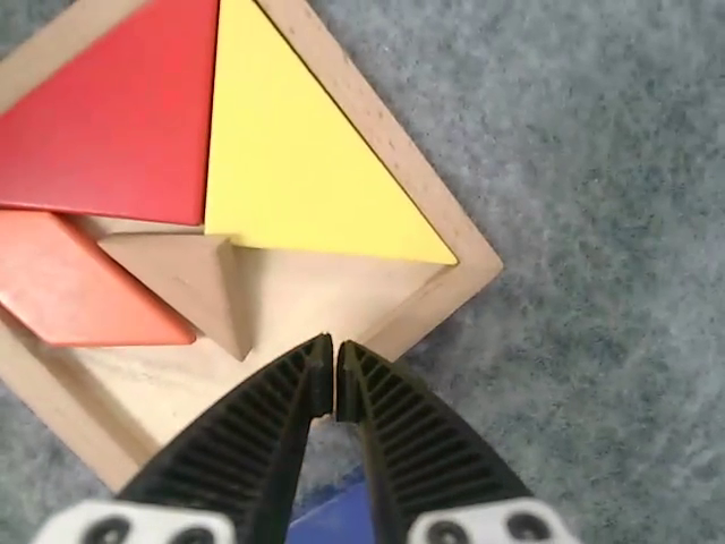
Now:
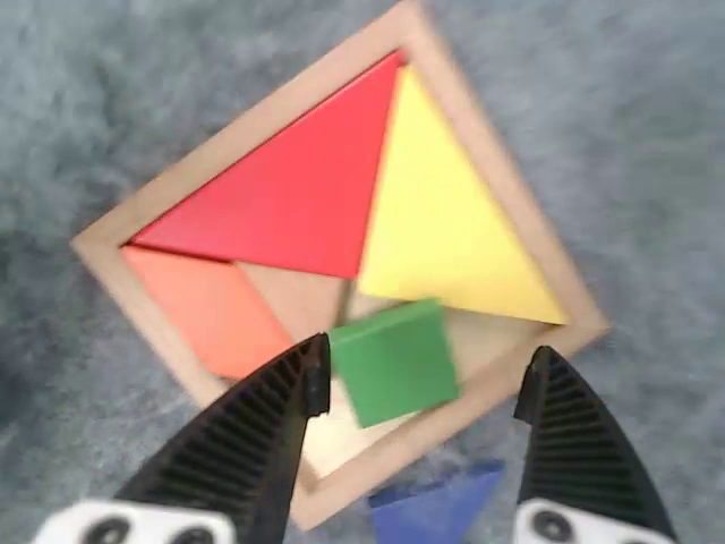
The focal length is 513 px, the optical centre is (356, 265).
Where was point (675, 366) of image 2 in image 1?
[588, 312]
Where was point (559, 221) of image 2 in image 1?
[439, 153]
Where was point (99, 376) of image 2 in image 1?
out of view
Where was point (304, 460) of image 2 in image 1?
hidden
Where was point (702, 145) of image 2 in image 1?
[590, 59]
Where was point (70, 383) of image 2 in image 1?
out of view
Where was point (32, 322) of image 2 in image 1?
out of view
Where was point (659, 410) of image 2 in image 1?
[577, 365]
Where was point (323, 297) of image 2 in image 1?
[160, 254]
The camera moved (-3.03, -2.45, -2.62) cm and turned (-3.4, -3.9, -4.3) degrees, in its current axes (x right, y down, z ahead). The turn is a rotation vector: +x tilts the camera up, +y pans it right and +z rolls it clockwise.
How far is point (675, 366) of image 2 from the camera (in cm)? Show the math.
Same point in image 1: (588, 312)
Lens distortion: small
With the camera's turn undone = (588, 312) rotated by (3.4, 3.9, 4.3) degrees = (627, 302)
Shift in y = 302 - 366 = -64 px
Pixels from centre = 302 - 265 = 37 px
Depth = (focal length × move down - pixels from centre × move ahead) / shift = (513 × (-2.45) - 37 × (-2.62)) / (-64) = (-1256.85 - (-96.94)) / (-64) = -1159.91 / (-64) = 18.1 cm
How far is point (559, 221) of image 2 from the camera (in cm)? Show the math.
Same point in image 1: (439, 153)
Lens distortion: small
With the camera's turn undone = (439, 153) rotated by (3.4, 3.9, 4.3) degrees = (486, 127)
Shift in y = 127 - 221 = -94 px
Pixels from centre = 127 - 265 = -138 px
Depth = (focal length × move down - pixels from centre × move ahead) / shift = (513 × (-2.45) - (-138) × (-2.62)) / (-94) = (-1256.85 - 361.56) / (-94) = -1618.41 / (-94) = 17.2 cm
